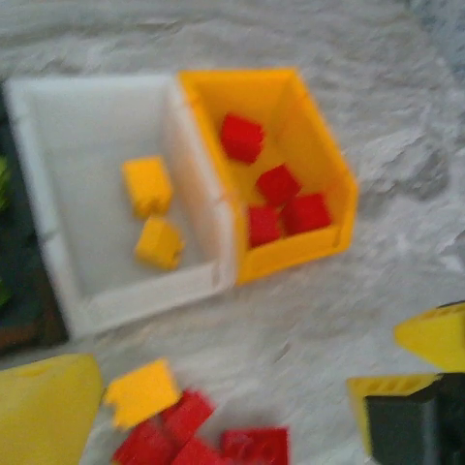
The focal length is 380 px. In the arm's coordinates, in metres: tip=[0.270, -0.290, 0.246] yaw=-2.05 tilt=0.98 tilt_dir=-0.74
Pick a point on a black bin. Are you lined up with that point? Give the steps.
Black bin: at (35, 262)
Where the gripper would land if lowered vertically: (184, 411)
Error right in the picture ≈ -0.103 m
Error up in the picture ≈ 0.076 m
Picture right, in the arm's axes = (cos(yaw), sin(yaw)) = (cos(-2.05), sin(-2.05)) = (-0.461, -0.887)
Picture up, in the arm's axes = (-sin(yaw), cos(yaw)) = (0.887, -0.461)
Move = error right × picture right + error up × picture up = -0.103 × (-0.461, -0.887) + 0.076 × (0.887, -0.461) = (0.115, 0.056) m
New position = tip + move = (0.270, -0.290) + (0.115, 0.056) = (0.385, -0.234) m
Distance to move = √(0.115² + 0.056²) = 0.128 m
Lined up (within 0.02 m)? 0.128 ≥ 0.02, so no
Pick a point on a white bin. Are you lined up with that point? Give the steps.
White bin: at (85, 165)
Where the gripper would land if lowered vertically: (184, 411)
Error right in the picture ≈ -0.108 m
Error up in the picture ≈ 0.197 m
Picture right, in the arm's axes = (cos(yaw), sin(yaw)) = (cos(-2.05), sin(-2.05)) = (-0.461, -0.887)
Picture up, in the arm's axes = (-sin(yaw), cos(yaw)) = (0.887, -0.461)
Move = error right × picture right + error up × picture up = -0.108 × (-0.461, -0.887) + 0.197 × (0.887, -0.461) = (0.225, 0.005) m
New position = tip + move = (0.270, -0.290) + (0.225, 0.005) = (0.495, -0.285) m
Distance to move = √(0.225² + 0.005²) = 0.225 m
Lined up (within 0.02 m)? 0.225 ≥ 0.02, so no
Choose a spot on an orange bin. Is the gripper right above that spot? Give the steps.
Orange bin: at (298, 126)
Where the gripper would land if lowered vertically: (184, 411)
Error right in the picture ≈ 0.077 m
Error up in the picture ≈ 0.256 m
Picture right, in the arm's axes = (cos(yaw), sin(yaw)) = (cos(-2.05), sin(-2.05)) = (-0.461, -0.887)
Picture up, in the arm's axes = (-sin(yaw), cos(yaw)) = (0.887, -0.461)
Move = error right × picture right + error up × picture up = 0.077 × (-0.461, -0.887) + 0.256 × (0.887, -0.461) = (0.192, -0.186) m
New position = tip + move = (0.270, -0.290) + (0.192, -0.186) = (0.462, -0.476) m
Distance to move = √(0.192² + (-0.186)²) = 0.267 m
Lined up (within 0.02 m)? 0.267 ≥ 0.02, so no
